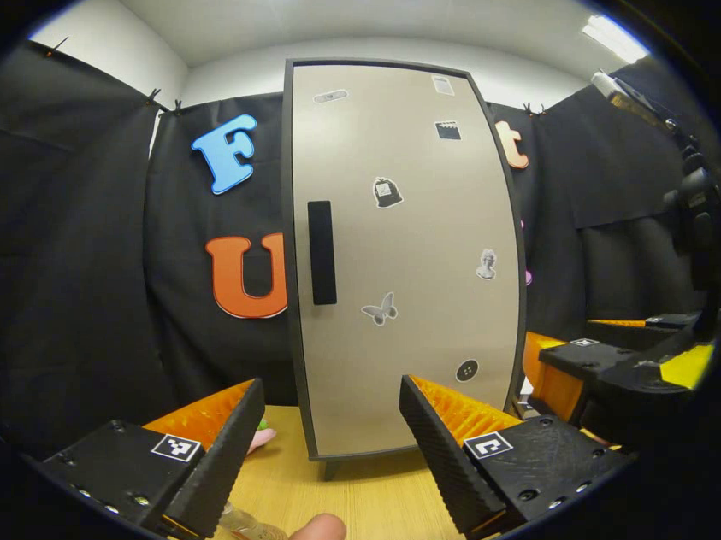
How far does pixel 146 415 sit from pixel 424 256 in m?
0.958

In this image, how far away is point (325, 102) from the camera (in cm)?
34.6

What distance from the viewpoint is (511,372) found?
38.7 cm

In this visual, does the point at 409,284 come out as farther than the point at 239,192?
No

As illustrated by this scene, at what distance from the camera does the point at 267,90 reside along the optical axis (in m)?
0.881

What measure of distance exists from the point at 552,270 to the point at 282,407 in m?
1.147

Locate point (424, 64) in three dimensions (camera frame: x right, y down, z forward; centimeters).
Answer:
(13.9, -45.3, 37.1)

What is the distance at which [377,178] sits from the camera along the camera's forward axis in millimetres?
354

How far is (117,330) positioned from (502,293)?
95.2 centimetres

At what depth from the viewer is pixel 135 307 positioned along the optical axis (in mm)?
616

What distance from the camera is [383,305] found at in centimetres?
35.3

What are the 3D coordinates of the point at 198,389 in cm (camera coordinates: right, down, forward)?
(-54.0, 47.4, 72.1)

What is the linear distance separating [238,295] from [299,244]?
1.629 feet

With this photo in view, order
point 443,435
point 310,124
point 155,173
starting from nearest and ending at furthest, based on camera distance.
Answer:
point 443,435 < point 310,124 < point 155,173

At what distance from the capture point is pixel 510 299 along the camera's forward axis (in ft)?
1.248

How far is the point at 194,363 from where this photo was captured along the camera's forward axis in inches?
28.26

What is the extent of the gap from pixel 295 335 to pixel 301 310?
39 mm

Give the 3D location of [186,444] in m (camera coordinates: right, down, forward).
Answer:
(-0.058, 0.071, 0.060)

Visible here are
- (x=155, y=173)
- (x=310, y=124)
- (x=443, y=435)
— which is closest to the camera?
(x=443, y=435)

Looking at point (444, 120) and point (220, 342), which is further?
point (220, 342)

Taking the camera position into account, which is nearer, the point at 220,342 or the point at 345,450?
the point at 345,450

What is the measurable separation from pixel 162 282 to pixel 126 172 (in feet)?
1.479

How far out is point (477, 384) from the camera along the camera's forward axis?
378 mm
